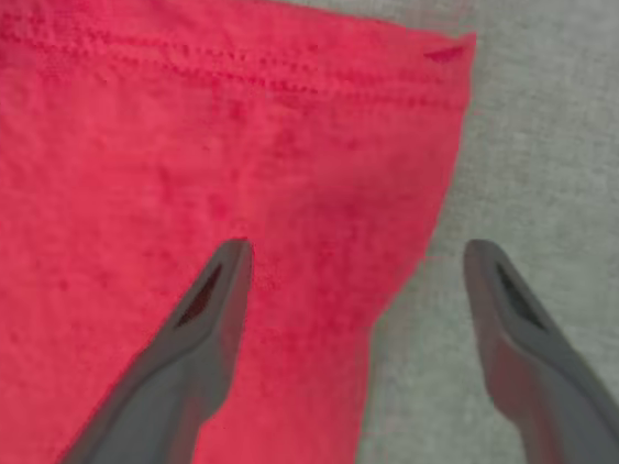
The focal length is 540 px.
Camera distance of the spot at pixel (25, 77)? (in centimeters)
14.5 centimetres

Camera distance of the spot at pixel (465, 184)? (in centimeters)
14.3 centimetres

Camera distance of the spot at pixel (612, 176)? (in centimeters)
14.1 centimetres

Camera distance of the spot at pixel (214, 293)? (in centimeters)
9.4 centimetres

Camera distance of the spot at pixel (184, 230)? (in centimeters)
14.7 centimetres

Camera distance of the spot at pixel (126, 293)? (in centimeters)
14.9 centimetres

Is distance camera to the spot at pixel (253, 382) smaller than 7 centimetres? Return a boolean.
false

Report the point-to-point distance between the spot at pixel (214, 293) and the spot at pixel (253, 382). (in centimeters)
6.0 centimetres

